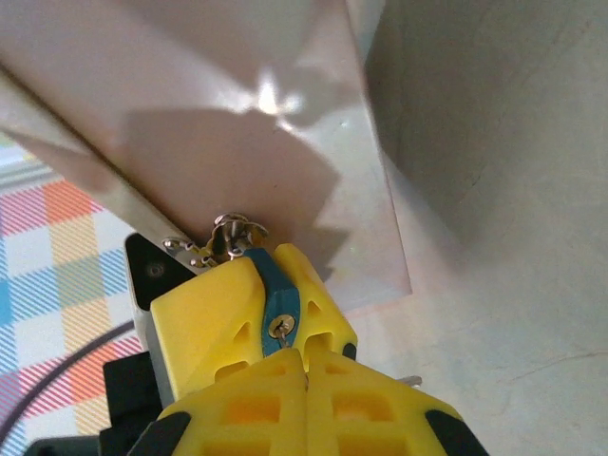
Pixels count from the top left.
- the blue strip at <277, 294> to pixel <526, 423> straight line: 6 in
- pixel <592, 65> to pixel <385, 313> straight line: 12 in
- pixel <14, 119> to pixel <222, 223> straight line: 3 in
